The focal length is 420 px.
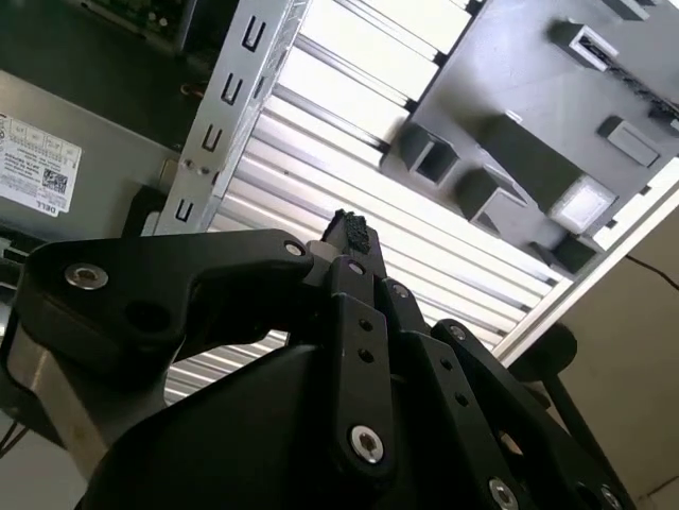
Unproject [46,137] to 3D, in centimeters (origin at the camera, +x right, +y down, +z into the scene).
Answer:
(-13.1, -5.2, 18.6)

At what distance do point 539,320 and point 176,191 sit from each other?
42.4 cm

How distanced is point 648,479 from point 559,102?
270.3cm

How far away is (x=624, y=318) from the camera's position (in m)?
1.54

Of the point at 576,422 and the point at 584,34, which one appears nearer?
the point at 584,34

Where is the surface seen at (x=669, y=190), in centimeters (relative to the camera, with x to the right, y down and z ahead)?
(30.6, -5.8, 38.3)

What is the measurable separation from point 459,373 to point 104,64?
246mm

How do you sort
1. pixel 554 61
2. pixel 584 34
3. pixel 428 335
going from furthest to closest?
pixel 554 61 → pixel 584 34 → pixel 428 335

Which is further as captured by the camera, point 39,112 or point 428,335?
point 39,112

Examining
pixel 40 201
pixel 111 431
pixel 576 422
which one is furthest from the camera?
pixel 576 422

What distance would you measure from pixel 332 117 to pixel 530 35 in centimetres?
15.7

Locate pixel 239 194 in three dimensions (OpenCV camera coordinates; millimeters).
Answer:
(-88, -52, 371)

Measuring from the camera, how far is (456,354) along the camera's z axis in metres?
0.11

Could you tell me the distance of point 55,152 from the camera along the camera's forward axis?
19.0 centimetres

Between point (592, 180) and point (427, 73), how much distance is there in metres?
0.16

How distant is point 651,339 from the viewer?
1610mm

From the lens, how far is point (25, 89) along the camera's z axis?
17.6cm

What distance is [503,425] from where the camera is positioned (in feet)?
0.31

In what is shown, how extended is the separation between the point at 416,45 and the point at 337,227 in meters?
0.22

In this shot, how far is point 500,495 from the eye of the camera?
63 millimetres

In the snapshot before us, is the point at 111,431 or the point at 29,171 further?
the point at 29,171

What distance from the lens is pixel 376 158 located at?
1.171 feet

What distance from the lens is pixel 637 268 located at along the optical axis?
1416 millimetres
